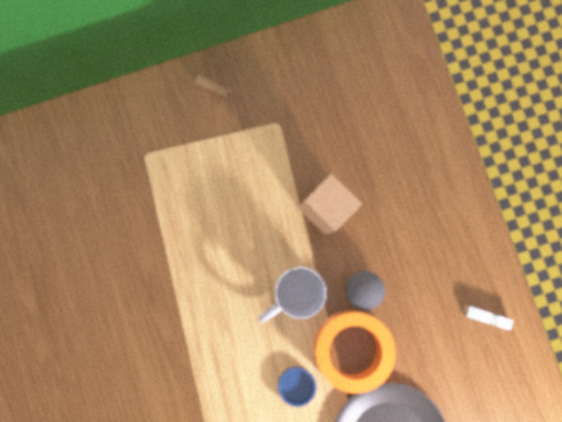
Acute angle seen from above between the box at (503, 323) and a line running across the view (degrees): 18
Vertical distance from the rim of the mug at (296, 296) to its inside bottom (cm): 7
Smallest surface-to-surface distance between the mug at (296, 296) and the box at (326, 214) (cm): 6
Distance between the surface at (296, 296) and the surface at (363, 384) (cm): 16
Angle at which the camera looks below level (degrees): 85
